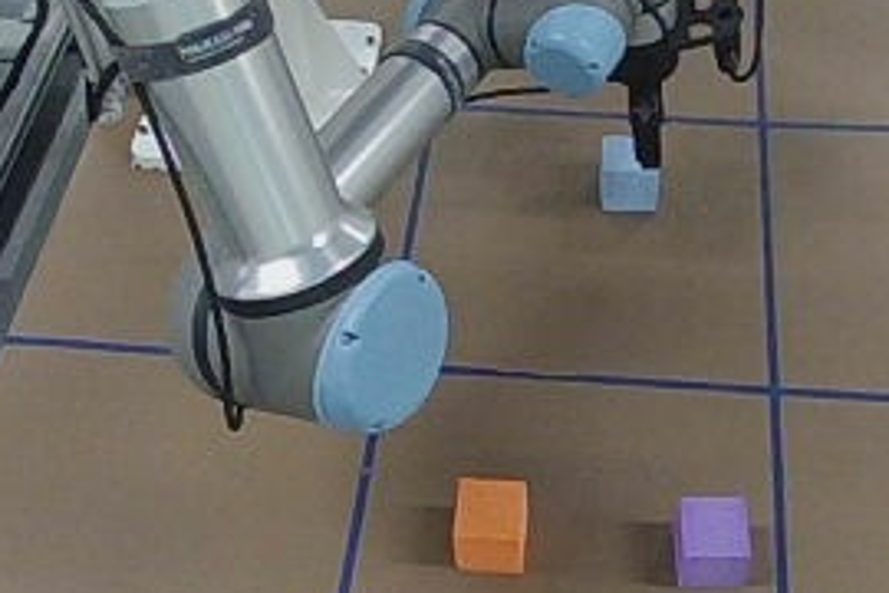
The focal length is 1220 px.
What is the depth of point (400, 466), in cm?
118.0
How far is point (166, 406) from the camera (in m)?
1.22
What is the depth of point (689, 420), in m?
1.22
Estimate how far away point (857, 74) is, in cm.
151.5
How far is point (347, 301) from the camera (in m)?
0.77
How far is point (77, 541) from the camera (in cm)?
113.2
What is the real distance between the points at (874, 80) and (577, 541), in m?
0.75
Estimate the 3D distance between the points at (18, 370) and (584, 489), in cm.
59.1
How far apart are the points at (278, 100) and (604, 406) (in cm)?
57.3
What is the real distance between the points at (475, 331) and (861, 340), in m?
0.40
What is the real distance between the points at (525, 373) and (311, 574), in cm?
30.0
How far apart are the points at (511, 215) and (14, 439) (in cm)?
57.3
